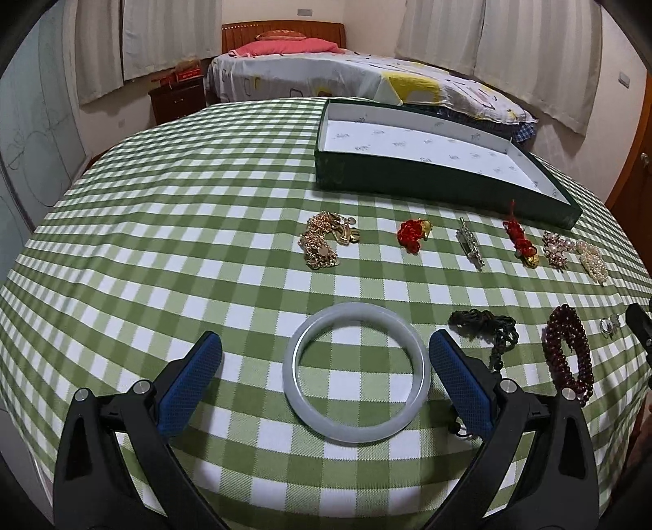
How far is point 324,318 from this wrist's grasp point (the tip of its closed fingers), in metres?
0.01

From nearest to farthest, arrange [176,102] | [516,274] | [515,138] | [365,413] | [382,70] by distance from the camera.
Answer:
1. [365,413]
2. [516,274]
3. [382,70]
4. [515,138]
5. [176,102]

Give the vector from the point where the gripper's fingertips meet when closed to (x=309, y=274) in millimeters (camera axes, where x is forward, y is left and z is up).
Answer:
(18, 10, 28)

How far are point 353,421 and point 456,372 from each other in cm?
4.9

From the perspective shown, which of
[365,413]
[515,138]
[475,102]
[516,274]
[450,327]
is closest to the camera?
[365,413]

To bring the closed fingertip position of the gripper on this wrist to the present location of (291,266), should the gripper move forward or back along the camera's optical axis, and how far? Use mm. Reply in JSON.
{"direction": "forward", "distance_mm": 22}

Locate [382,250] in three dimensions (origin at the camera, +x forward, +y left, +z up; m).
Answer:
(0.164, -0.037, 0.008)

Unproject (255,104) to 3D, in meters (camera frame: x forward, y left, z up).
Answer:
(0.401, 0.137, 0.306)

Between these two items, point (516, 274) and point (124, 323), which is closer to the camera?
point (124, 323)

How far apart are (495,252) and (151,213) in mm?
297

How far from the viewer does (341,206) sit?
0.19m

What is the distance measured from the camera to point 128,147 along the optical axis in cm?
31.2

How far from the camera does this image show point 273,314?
0.426 ft

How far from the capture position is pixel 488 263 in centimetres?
16.1

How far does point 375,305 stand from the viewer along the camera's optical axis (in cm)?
13.0

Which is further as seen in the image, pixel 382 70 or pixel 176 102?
pixel 176 102

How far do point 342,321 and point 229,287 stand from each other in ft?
0.23

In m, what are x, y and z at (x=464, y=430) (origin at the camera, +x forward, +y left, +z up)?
(0.089, -0.067, -0.081)

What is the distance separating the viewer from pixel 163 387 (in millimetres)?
66

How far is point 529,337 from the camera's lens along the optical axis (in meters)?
0.12

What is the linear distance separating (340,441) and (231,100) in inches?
72.86

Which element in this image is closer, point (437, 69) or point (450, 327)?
point (450, 327)

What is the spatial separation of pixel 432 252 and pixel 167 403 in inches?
6.79

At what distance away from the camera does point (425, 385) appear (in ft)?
0.33

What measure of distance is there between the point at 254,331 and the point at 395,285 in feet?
0.28

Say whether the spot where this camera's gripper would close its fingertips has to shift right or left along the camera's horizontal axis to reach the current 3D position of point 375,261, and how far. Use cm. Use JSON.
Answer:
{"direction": "right", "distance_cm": 3.2}

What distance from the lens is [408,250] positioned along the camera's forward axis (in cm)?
16.6
